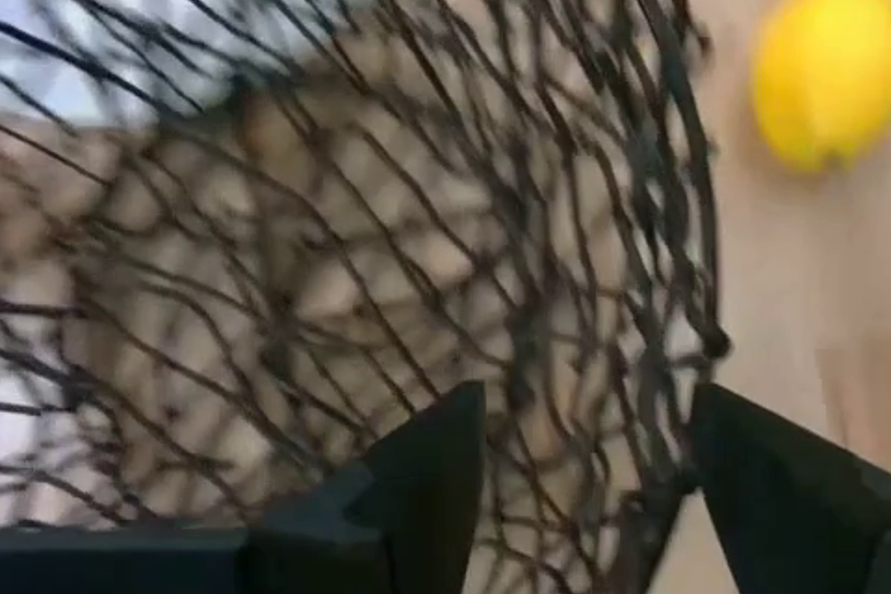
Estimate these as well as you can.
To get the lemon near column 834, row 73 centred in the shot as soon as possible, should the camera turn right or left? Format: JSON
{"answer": "right"}
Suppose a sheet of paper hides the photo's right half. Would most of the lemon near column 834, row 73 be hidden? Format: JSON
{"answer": "yes"}
